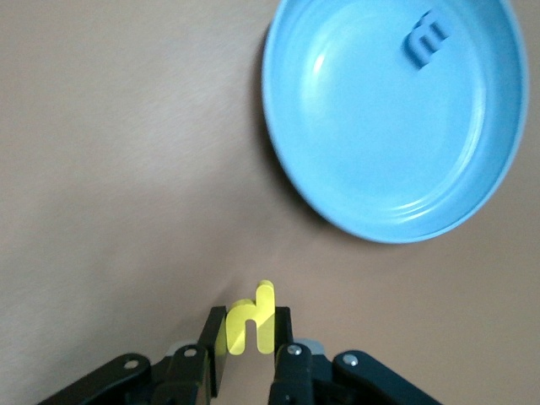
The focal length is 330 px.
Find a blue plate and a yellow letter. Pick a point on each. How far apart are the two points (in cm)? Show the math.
Blue plate: at (394, 99), depth ≈ 22.9 cm
Yellow letter: at (259, 310), depth ≈ 14.5 cm
Offset in the image plane ≈ 15.2 cm
Depth offset = 22.9 - 14.5 = 8.4 cm
Total distance = √(offset in the image plane² + depth offset²) = √(15.2² + 8.4²) = 17.4 cm
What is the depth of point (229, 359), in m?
0.216
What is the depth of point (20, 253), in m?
0.177
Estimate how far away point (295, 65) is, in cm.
20.5
